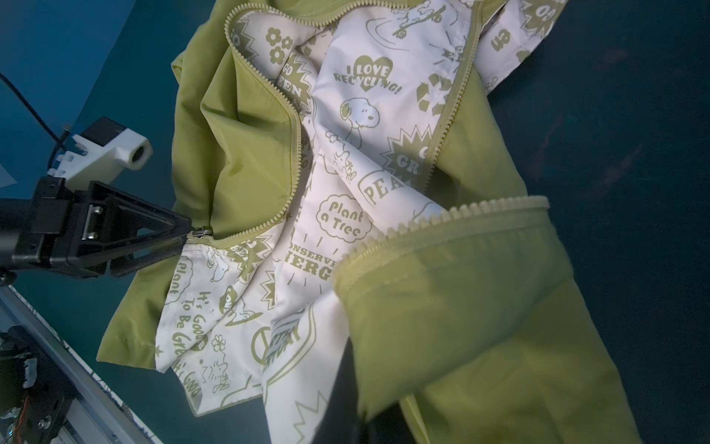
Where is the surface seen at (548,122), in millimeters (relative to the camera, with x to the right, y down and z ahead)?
(159, -63, 207)

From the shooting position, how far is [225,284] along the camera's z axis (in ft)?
0.817

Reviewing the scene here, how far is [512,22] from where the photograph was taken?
0.696 ft

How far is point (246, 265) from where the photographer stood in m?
0.244

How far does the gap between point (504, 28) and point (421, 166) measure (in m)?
0.136

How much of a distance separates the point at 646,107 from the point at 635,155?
3.8cm

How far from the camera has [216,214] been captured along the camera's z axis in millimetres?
272

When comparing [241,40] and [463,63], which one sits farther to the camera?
[241,40]

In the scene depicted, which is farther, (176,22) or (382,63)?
(176,22)

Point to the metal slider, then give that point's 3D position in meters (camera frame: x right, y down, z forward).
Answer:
[202,232], at (-0.167, 0.028, 0.268)

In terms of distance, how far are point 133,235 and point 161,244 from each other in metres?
0.031

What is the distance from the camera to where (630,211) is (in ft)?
0.577

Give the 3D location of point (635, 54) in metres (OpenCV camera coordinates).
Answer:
(0.223, -0.112, 0.198)

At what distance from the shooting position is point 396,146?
8.16 inches

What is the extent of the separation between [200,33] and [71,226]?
0.214 meters

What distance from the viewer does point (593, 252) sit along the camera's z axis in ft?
0.580

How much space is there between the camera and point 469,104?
0.634 ft

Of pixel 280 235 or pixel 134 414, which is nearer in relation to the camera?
pixel 280 235
